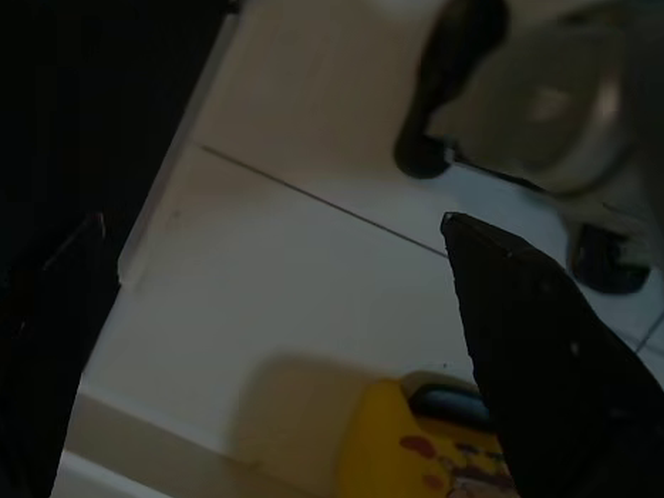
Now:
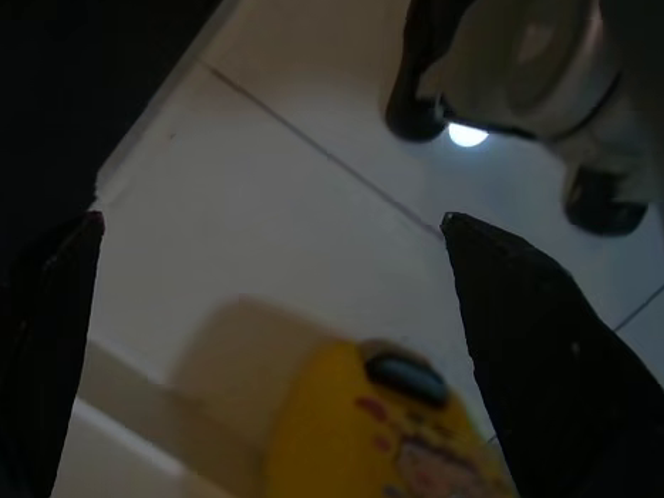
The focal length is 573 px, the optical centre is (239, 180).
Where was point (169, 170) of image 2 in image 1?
[183, 247]
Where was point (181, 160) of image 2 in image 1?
[191, 236]
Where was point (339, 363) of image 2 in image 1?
[382, 402]
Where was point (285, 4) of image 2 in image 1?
[258, 76]
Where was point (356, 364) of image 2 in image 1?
[399, 401]
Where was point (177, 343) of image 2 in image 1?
[223, 407]
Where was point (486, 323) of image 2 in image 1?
on the gripper
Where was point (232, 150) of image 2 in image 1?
[237, 218]
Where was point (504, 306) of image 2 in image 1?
on the gripper
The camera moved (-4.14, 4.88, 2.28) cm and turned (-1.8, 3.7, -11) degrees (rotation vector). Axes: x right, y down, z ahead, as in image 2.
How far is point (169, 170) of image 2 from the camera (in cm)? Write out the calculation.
Match in image 1: (183, 247)
Lens distortion: small
With the camera's turn undone = (183, 247) rotated by (1.8, -3.7, 11) degrees = (136, 214)
Parallax in y = 214 - 170 = 44 px
Pixels from centre = 214 - 180 = 34 px
Depth = (focal length * move down - pixels from centre * move ahead) / parallax = (573 * 4.88 - 34 * 2.28) / 44 = (2796.24 - 77.52) / 44 = 2718.72 / 44 = 61.8 cm
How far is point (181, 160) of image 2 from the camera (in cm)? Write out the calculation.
Match in image 1: (191, 236)
Lens distortion: small
With the camera's turn undone = (191, 236) rotated by (1.8, -3.7, 11) degrees = (146, 205)
Parallax in y = 205 - 160 = 45 px
Pixels from centre = 205 - 180 = 25 px
Depth = (focal length * move down - pixels from centre * move ahead) / parallax = (573 * 4.88 - 25 * 2.28) / 45 = (2796.24 - 57) / 45 = 2739.24 / 45 = 60.9 cm
